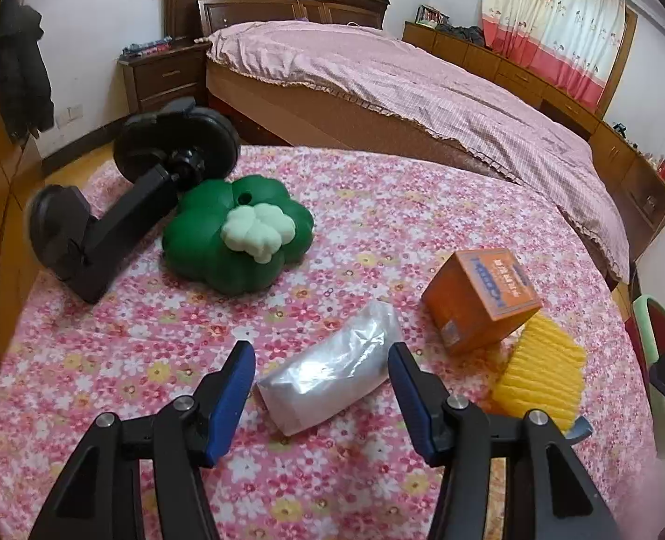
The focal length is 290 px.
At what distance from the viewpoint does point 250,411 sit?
0.383ft

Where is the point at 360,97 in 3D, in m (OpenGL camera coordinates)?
(0.087, 0.518, -0.747)

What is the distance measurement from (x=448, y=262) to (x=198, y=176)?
0.540 ft

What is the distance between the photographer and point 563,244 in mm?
251

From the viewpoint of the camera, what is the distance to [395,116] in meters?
0.705

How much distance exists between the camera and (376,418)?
0.404 ft

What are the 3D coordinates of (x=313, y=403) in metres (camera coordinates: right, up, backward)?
(-0.007, -0.052, -0.103)

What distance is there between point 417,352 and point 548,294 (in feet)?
0.493

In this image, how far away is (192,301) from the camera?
147 millimetres

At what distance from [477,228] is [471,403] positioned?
0.196m

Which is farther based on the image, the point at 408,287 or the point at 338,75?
the point at 338,75

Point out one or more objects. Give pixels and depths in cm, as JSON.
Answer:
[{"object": "big bed", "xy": [399, 86], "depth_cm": 75.5}, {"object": "black stand", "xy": [109, 226], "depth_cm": 12.4}, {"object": "silvery-white plastic packet", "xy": [333, 369], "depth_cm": 11.0}, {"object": "orange box", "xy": [480, 299], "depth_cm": 12.4}, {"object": "green flower-shaped cushion", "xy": [235, 240], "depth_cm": 13.4}, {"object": "pink floral table", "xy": [375, 208], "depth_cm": 22.1}]

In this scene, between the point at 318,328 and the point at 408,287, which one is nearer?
the point at 318,328

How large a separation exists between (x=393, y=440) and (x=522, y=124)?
1.202m

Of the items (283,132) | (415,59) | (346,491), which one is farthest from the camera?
(415,59)

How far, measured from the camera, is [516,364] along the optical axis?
0.112 m

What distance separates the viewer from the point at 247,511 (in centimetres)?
8.6

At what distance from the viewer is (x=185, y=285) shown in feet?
0.499
